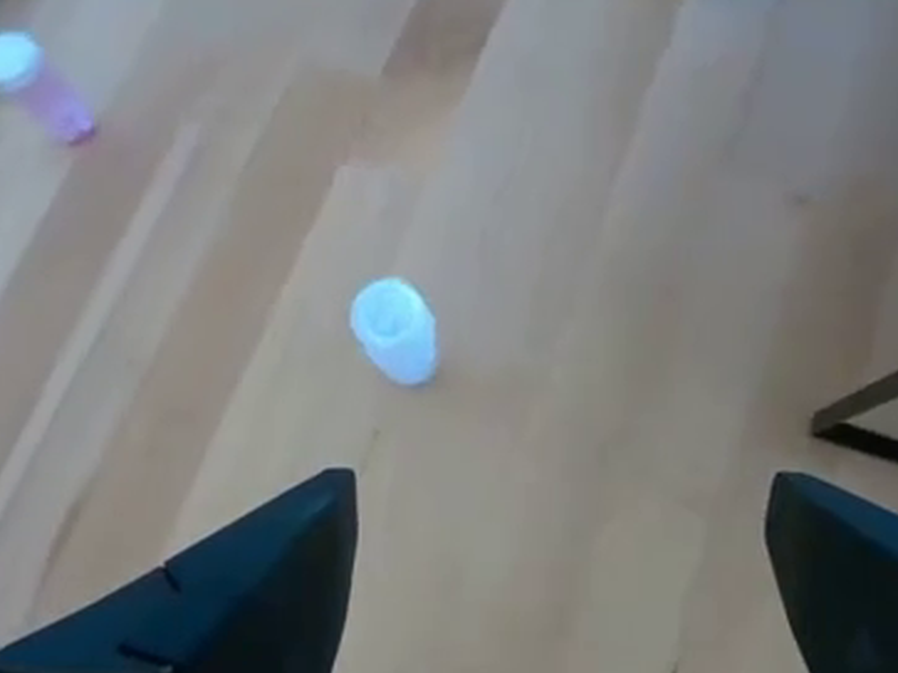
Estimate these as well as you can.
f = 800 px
From the camera's view, which side of the gripper, right or left, is opposite the side the pink bottle at pixel (x=16, y=72) is on? right
Claim one: the white bottle at pixel (x=394, y=322) sits left of the pink bottle at pixel (x=16, y=72). Claim two: the white bottle at pixel (x=394, y=322) sits right of the pink bottle at pixel (x=16, y=72). Which claim is true, the second claim or the first claim? the second claim
When the gripper slides sideways to push the white bottle at pixel (x=394, y=322), which side of the gripper leads, right or left, from the camera's view? left
